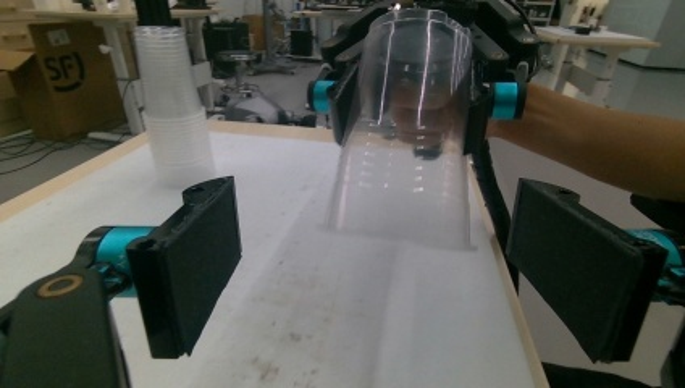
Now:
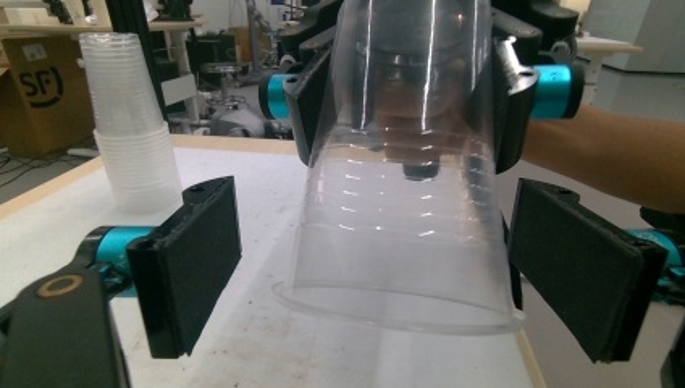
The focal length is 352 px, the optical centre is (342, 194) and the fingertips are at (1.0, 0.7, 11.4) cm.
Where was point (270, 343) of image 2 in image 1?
[300, 294]
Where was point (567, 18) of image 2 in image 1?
[532, 43]
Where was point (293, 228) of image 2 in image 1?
[315, 204]
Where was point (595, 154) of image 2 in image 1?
[582, 144]
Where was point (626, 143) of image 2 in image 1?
[611, 135]
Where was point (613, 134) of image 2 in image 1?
[599, 127]
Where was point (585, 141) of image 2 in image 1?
[573, 131]
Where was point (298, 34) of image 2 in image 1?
[333, 46]
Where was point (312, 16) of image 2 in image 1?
[344, 32]
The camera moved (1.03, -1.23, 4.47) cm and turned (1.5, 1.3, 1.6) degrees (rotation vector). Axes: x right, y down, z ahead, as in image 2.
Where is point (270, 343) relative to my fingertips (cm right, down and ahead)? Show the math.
Match in image 1: (300, 294)
Lens distortion: small
Without the rotation = (300, 294) rotated by (-1.5, -1.3, -1.6) degrees = (294, 306)
Shift in y = 306 - 343 = -37 px
Pixels from centre = 306 - 194 = 112 px
Depth = (focal length * move down - pixels from centre * move ahead) / shift = (352 * (-1.23) - 112 * 4.47) / (-37) = (-432.96 - 500.64) / (-37) = -933.6 / (-37) = 25.2 cm
Right of the camera = (x - centre x) * depth / focal length = (270 - 342) * 25.2 / 352 = -5.2 cm
Down from the camera = (y - centre y) * depth / focal length = (343 - 194) * 25.2 / 352 = 10.7 cm
From the fingertips = (right, down, depth) - fingertips = (-5.2, 10.7, 25.2) - (1.0, 0.7, 11.4) = (-6.2, 10.0, 13.8) cm
Would closing now pinch that exact spot? no
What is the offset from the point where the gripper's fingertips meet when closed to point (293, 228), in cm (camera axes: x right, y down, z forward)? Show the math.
Match in image 1: (315, 204)
Lens distortion: small
Without the rotation = (315, 204) rotated by (-1.5, -1.3, -1.6) degrees = (307, 214)
Shift in x = 307 - 293 = 14 px
Pixels from centre = 307 - 342 = -35 px
Depth = (focal length * move right - pixels from centre * move ahead) / shift = (352 * 1.03 - (-35) * 4.47) / 14 = (362.56 - (-156.45)) / 14 = 519.01 / 14 = 37.1 cm
Right of the camera = (x - centre x) * depth / focal length = (293 - 342) * 37.1 / 352 = -5.2 cm
Down from the camera = (y - centre y) * depth / focal length = (228 - 194) * 37.1 / 352 = 3.6 cm
From the fingertips = (right, down, depth) - fingertips = (-5.2, 3.6, 37.1) - (1.0, 0.7, 11.4) = (-6.2, 2.9, 25.7) cm
Would closing now pinch that exact spot? no
